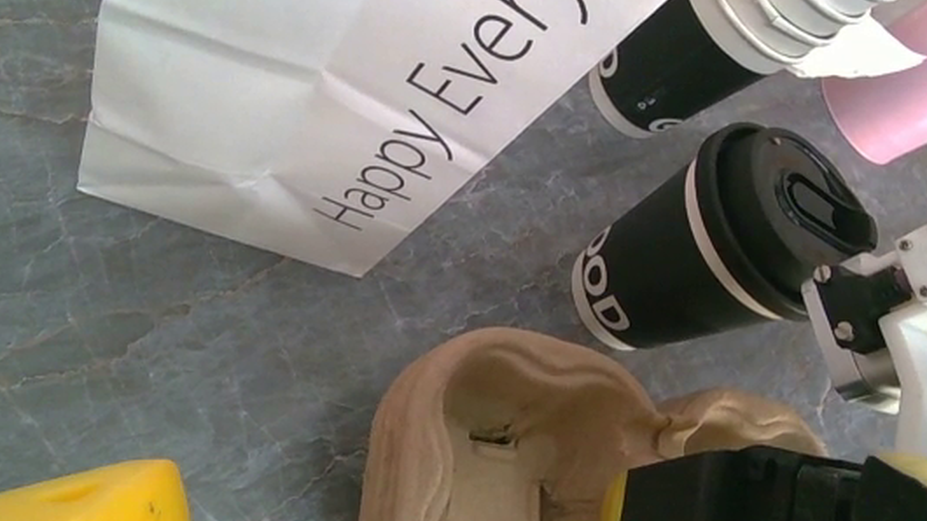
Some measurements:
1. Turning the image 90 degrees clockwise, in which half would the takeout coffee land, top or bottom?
Bottom.
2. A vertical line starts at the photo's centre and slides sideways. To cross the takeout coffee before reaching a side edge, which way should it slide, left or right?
Right.
